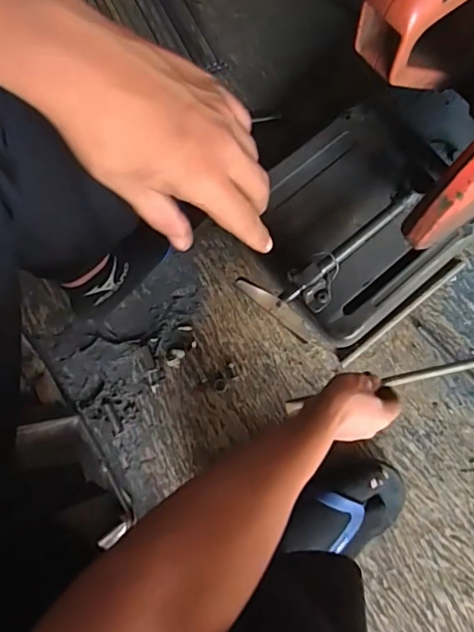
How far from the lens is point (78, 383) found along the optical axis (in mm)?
728

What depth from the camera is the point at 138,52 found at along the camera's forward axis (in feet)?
0.74

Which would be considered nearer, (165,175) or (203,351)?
(165,175)

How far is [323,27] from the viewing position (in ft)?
2.29

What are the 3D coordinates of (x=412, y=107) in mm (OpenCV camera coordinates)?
(250, -298, 630)

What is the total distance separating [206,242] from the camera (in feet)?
2.38

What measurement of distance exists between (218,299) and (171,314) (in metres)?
0.07

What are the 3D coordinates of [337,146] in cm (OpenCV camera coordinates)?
(14.4, -24.3, 65.0)

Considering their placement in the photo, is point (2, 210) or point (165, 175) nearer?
point (165, 175)

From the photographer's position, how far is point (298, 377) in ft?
2.26

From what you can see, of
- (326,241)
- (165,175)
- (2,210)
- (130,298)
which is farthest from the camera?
(130,298)

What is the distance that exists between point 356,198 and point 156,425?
0.42 metres

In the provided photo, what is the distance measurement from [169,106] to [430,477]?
599 millimetres

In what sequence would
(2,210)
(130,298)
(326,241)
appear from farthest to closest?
(130,298) → (326,241) → (2,210)

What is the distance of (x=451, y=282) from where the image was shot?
0.67m

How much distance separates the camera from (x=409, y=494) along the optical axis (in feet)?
2.13

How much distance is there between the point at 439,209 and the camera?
1.069 ft

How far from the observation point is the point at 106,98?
22.2 centimetres

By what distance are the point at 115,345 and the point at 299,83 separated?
1.583 ft

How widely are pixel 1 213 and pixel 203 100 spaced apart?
18.6 centimetres

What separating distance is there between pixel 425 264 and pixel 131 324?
421 mm

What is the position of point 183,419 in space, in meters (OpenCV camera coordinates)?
(-0.069, 0.137, 0.703)
